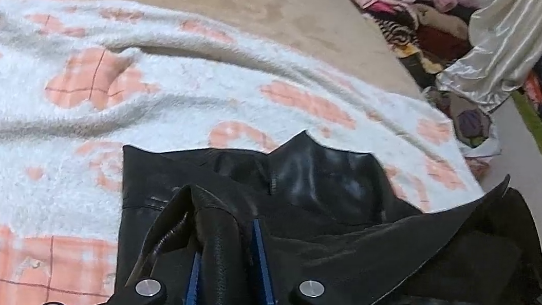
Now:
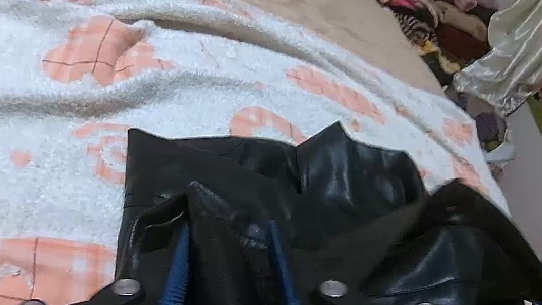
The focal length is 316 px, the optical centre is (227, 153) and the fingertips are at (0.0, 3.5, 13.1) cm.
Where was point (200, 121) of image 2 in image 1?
[183, 136]
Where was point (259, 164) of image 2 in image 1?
[232, 171]
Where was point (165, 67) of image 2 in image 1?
[151, 91]
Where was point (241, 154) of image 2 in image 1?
[216, 164]
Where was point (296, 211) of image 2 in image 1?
[263, 208]
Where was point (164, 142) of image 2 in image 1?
[152, 155]
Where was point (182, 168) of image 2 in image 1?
[168, 177]
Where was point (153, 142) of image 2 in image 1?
[143, 155]
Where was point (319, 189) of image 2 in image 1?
[287, 191]
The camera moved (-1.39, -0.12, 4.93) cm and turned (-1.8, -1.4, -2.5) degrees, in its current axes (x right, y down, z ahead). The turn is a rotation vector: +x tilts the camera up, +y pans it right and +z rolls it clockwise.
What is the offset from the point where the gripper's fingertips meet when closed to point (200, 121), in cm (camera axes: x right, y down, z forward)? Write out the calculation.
Match in image 1: (183, 136)
Lens distortion: small
With the camera's turn undone = (183, 136) rotated by (1.8, 1.4, 2.5) degrees = (192, 124)
Disparity in x = 192 − 200 = -8 px, too small to triangulate
Estimated depth ≈ 29.1 cm
Right of the camera = (x − centre x) × depth ÷ focal length = (200 − 227) × 29.1 ÷ 316 = -2.5 cm
Down from the camera = (y − centre y) × depth ÷ focal length = (121 − 153) × 29.1 ÷ 316 = -2.9 cm
From the fingertips = (right, down, depth) − fingertips = (-2.5, -2.9, 29.1) − (0.0, 3.5, 13.1) = (-2.5, -6.4, 16.0) cm
Between the fingers? no
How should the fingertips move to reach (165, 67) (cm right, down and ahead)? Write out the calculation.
Match in image 1: (151, 91)
Lens distortion: small
With the camera's turn undone = (151, 91) rotated by (1.8, 1.4, 2.5) degrees = (162, 78)
Disparity in y = 78 − 67 = 11 px
Pixels from centre = 78 − 153 = -75 px
Depth = (focal length × move down − pixels from centre × move ahead) ÷ disparity = (316 × (-0.12) − (-75) × 4.93) ÷ 11 = (-37.92 − (-369.75)) ÷ 11 = 331.83 ÷ 11 = 30.2 cm
Right of the camera ≈ -6.2 cm
Down from the camera ≈ -8.5 cm
From the fingertips = (right, down, depth) − fingertips = (-6.2, -8.5, 30.2) − (0.0, 3.5, 13.1) = (-6.2, -12.0, 17.1) cm
Between the fingers? no
